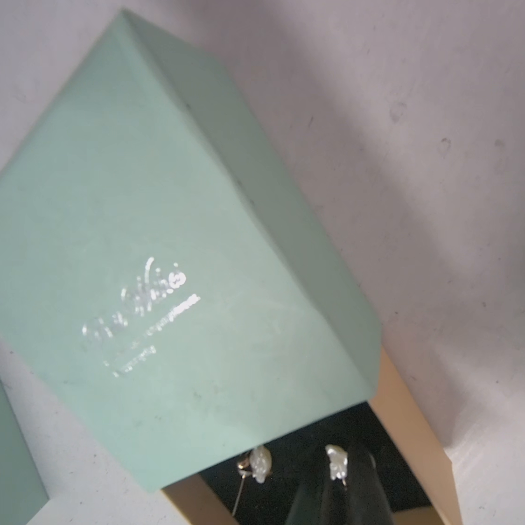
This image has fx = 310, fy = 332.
<question>Find: distance between gripper tips and the mint-green jewelry box near 148,263. I need it in centimetres. Format: JSON</question>
<answer>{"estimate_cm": 7.2}</answer>
